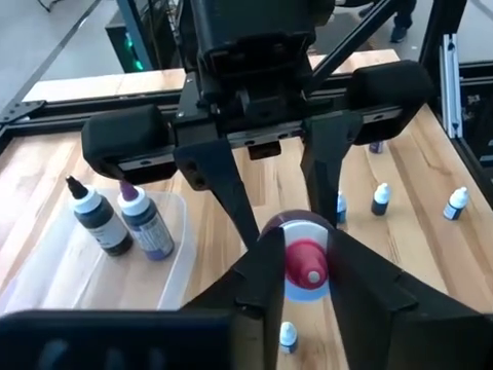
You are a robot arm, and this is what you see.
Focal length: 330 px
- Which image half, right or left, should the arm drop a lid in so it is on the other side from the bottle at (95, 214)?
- Right
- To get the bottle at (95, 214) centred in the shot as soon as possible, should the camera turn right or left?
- Left
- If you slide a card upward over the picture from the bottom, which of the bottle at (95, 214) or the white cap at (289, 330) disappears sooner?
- The white cap
